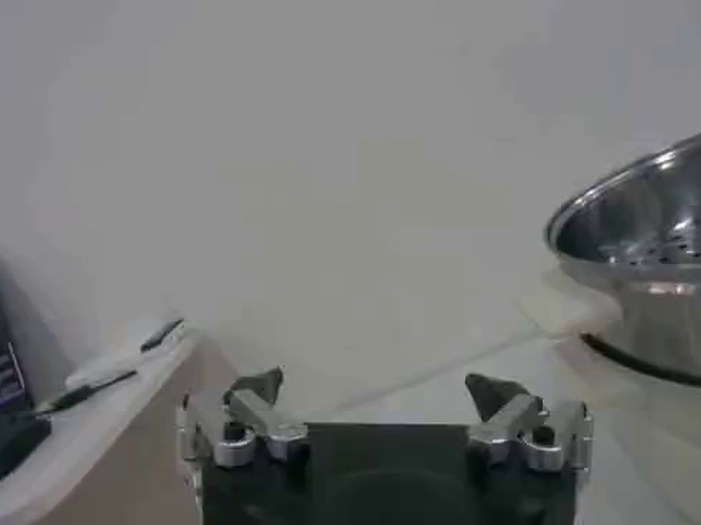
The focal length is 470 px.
Between the point at 663,240 and the point at 320,97, what's the distance? In cm, please. 43.6 centimeters
Between the point at 310,60 and the point at 656,251, what's the distance? In cm, please. 46.5 centimeters
Between the point at 666,351 and the point at 281,171, what's the distance? In cm, please. 51.4 centimeters
For my depth test, please say which of the point at 320,97 and the point at 666,351 is the farther object. the point at 320,97
Tell me the distance from the viewpoint to the point at 663,240. In cm, please. 41.7 centimeters
What is the distance between the camera and the point at 310,60? In cm, please. 62.5 centimeters
distance camera the point at 656,251
In cm, please. 41.0 centimeters
Estimate the distance from the camera to the point at 433,79. In cm, please. 60.9 centimeters
